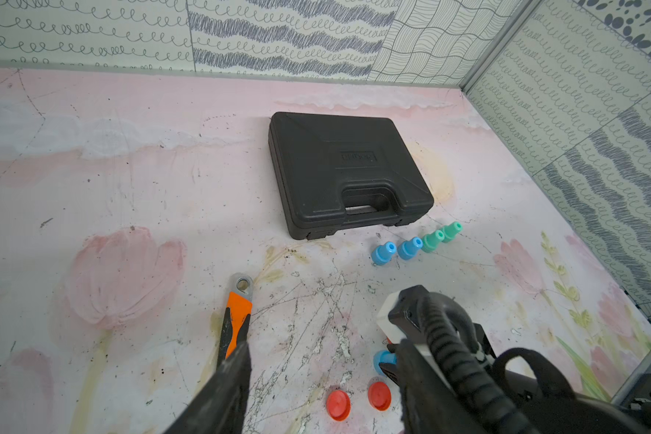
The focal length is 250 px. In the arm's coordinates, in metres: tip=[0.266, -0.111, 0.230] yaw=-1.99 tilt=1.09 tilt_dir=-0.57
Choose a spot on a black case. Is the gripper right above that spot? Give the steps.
Black case: pixel (342, 160)
Spot straight below the gripper: (269, 382)
Offset right in the image ≈ 0.070 m
Offset up in the image ≈ 0.261 m
Image right, in the arm's axes = (cos(yaw), sin(yaw)) = (cos(-1.99), sin(-1.99)) = (-0.407, -0.913)
Image up, in the arm's axes = (-sin(yaw), cos(yaw)) = (0.913, -0.407)
Move = offset right × image right + offset up × image up = 0.070 × (-0.407, -0.913) + 0.261 × (0.913, -0.407) = (0.210, -0.170) m
Goal = tip + move = (0.266, -0.111) + (0.210, -0.170) = (0.476, -0.281) m
Distance to move = √(0.210² + (-0.170)²) = 0.270 m
Lined up (within 0.02 m)? 0.270 ≥ 0.02, so no
